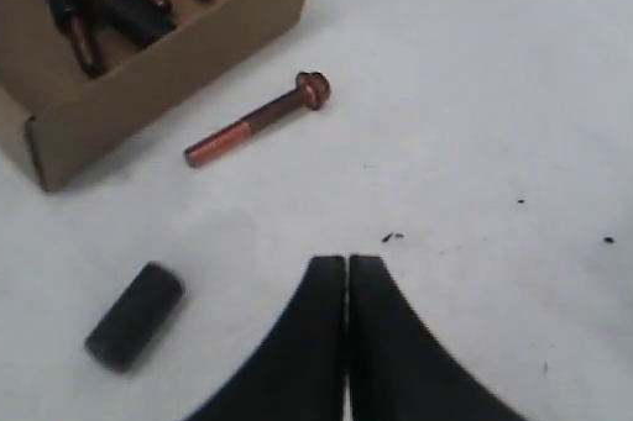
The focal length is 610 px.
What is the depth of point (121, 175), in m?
0.26
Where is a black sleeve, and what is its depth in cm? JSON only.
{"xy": [134, 316], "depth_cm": 22.1}
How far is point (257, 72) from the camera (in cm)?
30.5
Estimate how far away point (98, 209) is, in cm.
25.1
